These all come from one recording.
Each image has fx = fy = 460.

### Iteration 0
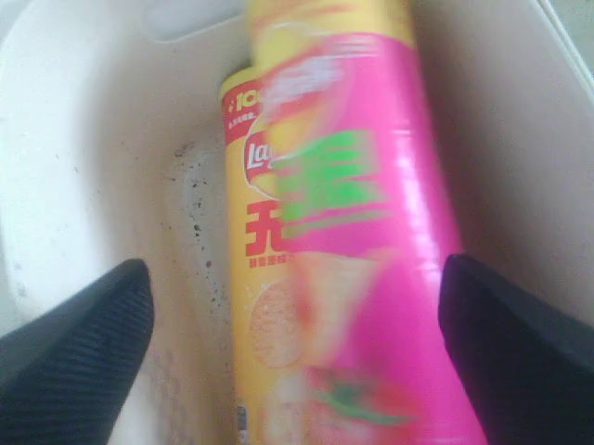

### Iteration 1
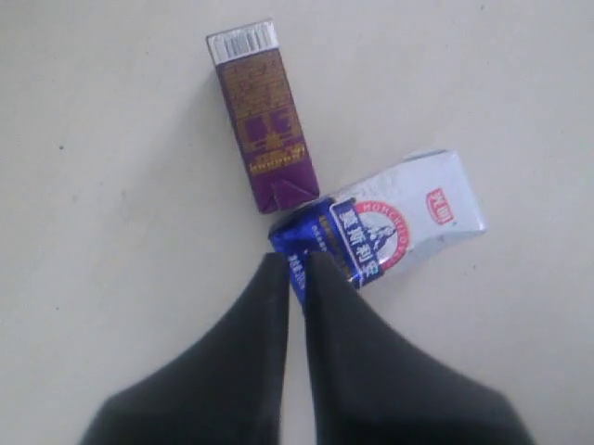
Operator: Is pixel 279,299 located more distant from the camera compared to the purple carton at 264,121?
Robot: no
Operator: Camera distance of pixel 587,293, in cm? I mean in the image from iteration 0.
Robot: I'd estimate 15.3 centimetres.
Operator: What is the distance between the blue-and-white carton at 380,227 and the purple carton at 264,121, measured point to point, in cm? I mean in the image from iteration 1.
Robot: Estimated: 7.5 centimetres.
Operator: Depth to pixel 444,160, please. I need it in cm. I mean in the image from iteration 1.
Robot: Close to 22.3 centimetres.
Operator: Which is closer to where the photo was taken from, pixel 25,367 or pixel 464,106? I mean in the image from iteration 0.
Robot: Closer: pixel 25,367
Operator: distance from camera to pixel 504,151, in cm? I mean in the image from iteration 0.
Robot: I'd estimate 17.6 centimetres.
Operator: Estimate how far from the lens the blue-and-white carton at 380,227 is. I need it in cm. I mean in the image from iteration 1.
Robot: About 22.0 centimetres from the camera.
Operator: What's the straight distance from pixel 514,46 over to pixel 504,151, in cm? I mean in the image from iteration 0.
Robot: I'd say 3.9 centimetres.
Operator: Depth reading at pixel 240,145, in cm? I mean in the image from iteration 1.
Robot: Roughly 21.5 centimetres.
